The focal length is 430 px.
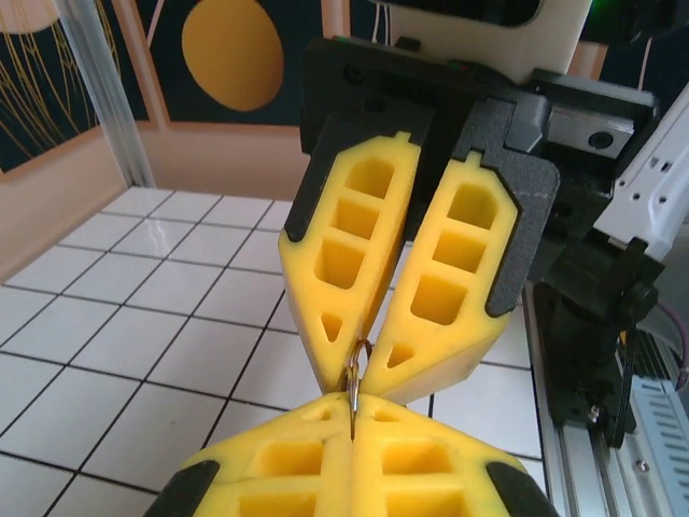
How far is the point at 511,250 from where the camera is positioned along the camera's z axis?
0.318 ft

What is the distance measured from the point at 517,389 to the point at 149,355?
39.9cm

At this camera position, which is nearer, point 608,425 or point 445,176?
point 445,176

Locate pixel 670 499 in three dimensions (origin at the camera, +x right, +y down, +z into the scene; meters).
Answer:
(0.263, 0.191, 0.339)

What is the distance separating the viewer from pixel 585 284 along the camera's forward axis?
0.374 meters

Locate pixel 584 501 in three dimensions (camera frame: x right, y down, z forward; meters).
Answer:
(0.195, 0.194, 0.340)

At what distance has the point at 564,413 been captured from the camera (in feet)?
1.294

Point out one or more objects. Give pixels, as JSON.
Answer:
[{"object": "keyring", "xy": [362, 355]}]

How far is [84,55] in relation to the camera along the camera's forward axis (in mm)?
718

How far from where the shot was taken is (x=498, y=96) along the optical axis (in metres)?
0.111

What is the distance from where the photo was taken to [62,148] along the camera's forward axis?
712 millimetres

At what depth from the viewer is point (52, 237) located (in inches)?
27.68

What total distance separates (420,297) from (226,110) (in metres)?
0.739

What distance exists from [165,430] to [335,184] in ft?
1.274

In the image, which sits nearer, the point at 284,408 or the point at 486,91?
the point at 486,91

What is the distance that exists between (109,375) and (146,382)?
47 mm

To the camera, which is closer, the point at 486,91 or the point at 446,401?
the point at 486,91

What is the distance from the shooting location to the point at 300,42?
653 millimetres
